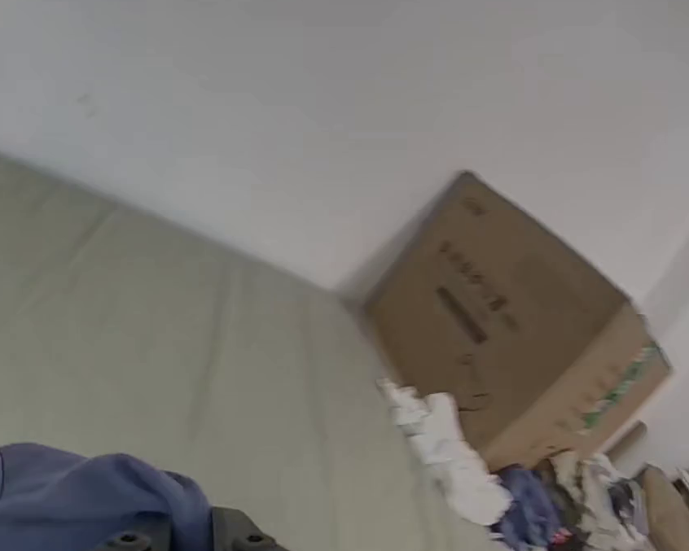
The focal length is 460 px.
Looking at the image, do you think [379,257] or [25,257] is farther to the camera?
[379,257]

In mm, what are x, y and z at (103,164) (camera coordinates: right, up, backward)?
(-525, 262, -922)

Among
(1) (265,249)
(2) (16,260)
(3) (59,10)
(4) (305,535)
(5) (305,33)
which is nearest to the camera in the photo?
(4) (305,535)

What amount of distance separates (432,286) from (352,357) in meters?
0.328

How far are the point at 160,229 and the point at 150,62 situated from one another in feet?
1.211

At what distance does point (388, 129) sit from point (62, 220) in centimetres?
79.2

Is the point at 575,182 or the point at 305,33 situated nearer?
the point at 305,33

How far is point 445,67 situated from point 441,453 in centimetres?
89.1

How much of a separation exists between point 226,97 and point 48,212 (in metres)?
0.465

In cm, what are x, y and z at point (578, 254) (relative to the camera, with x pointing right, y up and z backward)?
(50.8, 5.2, -94.2)

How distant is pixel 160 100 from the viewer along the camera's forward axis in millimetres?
905

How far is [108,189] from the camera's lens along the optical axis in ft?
3.136

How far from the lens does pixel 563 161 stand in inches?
55.38

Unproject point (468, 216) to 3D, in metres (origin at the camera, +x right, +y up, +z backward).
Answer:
(0.336, 0.158, -1.232)

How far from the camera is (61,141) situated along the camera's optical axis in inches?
33.65

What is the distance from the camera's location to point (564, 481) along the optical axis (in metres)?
1.015

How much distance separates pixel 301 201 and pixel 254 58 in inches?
14.74

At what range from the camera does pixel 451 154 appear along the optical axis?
125.2cm

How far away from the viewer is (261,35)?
0.918 metres

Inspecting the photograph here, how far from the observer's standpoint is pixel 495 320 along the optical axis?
3.428 ft

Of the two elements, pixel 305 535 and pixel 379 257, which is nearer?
pixel 305 535

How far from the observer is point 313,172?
113.6 centimetres

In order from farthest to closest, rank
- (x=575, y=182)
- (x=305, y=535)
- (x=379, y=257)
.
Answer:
(x=575, y=182) → (x=379, y=257) → (x=305, y=535)
